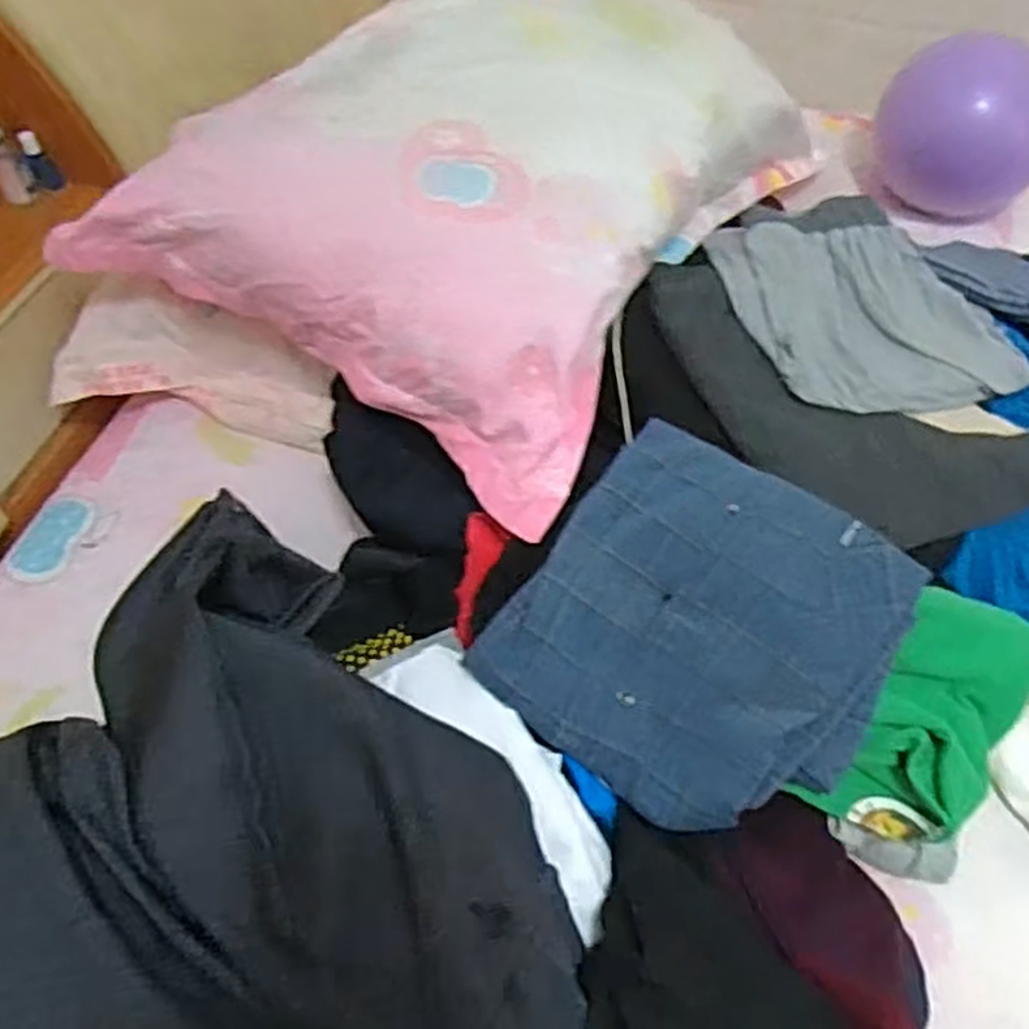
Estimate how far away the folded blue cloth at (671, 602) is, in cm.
63.3
